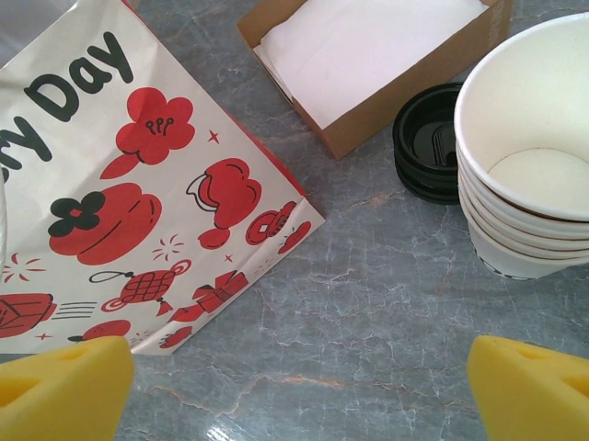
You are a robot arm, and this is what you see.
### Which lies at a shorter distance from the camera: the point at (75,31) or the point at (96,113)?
The point at (75,31).

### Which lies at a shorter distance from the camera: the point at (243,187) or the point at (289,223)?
The point at (243,187).

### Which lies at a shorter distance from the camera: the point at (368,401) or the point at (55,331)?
The point at (55,331).

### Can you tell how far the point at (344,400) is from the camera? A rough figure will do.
0.29 metres.

